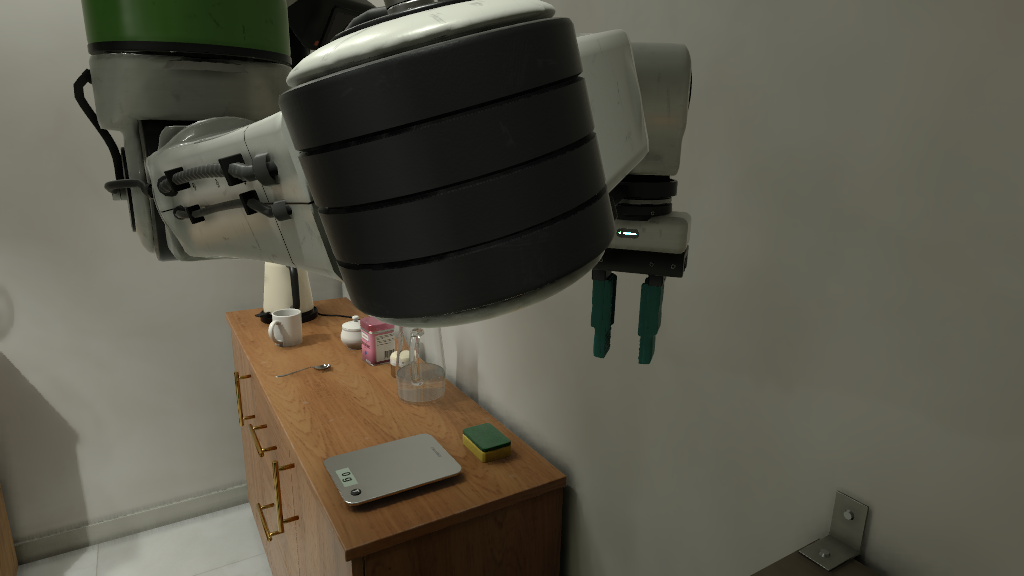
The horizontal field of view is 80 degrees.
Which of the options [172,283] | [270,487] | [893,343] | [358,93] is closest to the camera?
[358,93]

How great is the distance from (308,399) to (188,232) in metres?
1.15

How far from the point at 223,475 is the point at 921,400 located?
2350 millimetres

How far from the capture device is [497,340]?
53.26 inches

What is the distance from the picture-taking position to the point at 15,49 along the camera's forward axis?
173.7 centimetres

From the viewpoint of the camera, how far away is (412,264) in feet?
0.58

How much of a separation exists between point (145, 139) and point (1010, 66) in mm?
692

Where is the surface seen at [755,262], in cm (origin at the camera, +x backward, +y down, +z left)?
(-75.6, -3.1, -30.0)

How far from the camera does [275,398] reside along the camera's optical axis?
1450mm

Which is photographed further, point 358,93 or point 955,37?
point 955,37

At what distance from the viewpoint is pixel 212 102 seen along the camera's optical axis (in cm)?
45.8

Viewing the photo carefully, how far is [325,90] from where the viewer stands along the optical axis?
16.4cm

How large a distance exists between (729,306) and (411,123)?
710 mm

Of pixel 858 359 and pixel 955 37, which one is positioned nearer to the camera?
pixel 955 37

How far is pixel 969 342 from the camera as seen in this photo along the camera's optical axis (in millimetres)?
567

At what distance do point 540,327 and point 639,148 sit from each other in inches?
36.24

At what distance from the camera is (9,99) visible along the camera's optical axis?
5.757 ft

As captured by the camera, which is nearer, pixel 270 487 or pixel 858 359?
pixel 858 359

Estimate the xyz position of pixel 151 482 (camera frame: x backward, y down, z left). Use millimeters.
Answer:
(-2191, 695, 1288)

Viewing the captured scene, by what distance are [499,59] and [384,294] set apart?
2.97 inches

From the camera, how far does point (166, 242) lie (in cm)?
45.7

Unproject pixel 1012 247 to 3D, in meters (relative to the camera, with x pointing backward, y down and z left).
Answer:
(-0.530, -0.035, -0.433)

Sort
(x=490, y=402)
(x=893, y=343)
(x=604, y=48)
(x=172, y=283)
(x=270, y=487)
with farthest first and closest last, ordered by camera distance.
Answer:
(x=172, y=283) > (x=270, y=487) > (x=490, y=402) > (x=893, y=343) > (x=604, y=48)
